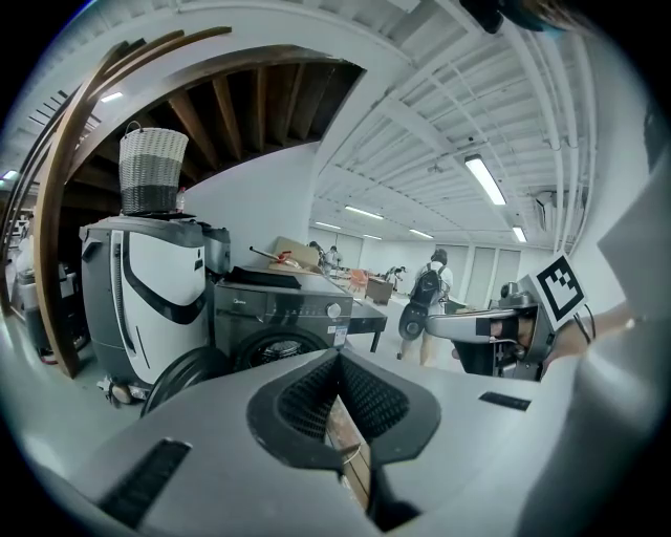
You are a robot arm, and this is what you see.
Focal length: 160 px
Q1. Distance of the point at <216, 261> from the lens, in feet? No need to be exact.
A1. 4 ft

Q2. Find the distance between the point at <285, 210> and the point at <458, 328>.
a) 13 ft
b) 7 ft
c) 2 ft
d) 4 ft
A2. b

Q3. How far off is the point at <472, 221> from whoever took this picture?
a) 11 ft
b) 7 ft
A3. a

